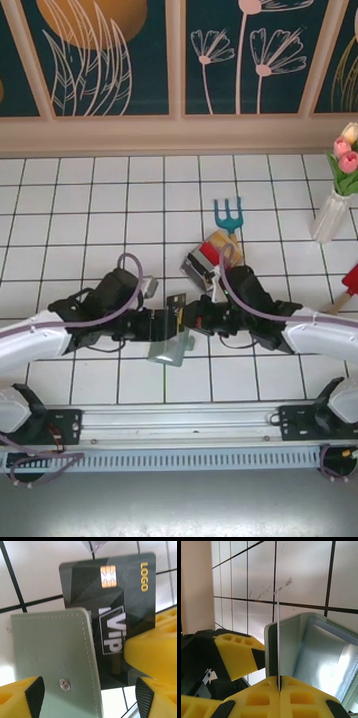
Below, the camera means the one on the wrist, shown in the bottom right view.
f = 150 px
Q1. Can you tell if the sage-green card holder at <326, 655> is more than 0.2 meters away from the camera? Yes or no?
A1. No

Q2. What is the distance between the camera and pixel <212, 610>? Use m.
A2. Around 0.623 meters

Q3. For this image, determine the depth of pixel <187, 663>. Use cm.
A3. Around 14.1 centimeters

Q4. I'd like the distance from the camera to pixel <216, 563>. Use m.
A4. Around 0.491 meters

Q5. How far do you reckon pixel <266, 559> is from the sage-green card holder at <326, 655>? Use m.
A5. Around 0.181 meters

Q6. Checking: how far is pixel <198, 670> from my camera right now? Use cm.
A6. Around 15.7 centimeters

